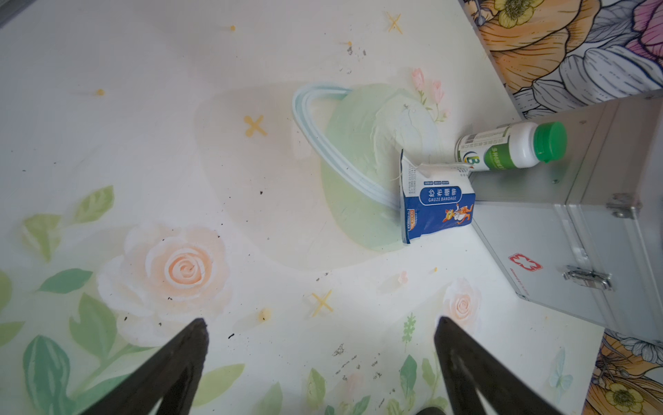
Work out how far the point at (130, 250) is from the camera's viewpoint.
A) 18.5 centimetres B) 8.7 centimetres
A)
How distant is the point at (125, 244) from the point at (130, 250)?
0.6 centimetres.
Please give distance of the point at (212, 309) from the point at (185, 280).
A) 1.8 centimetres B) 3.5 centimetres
B)
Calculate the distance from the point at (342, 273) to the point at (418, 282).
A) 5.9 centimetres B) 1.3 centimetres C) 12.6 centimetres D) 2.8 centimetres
C)
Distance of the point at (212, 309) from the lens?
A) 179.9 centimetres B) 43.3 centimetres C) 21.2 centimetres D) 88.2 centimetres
C)
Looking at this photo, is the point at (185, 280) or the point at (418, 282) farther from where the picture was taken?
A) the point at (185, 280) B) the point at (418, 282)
B)
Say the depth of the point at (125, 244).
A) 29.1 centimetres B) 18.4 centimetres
B)
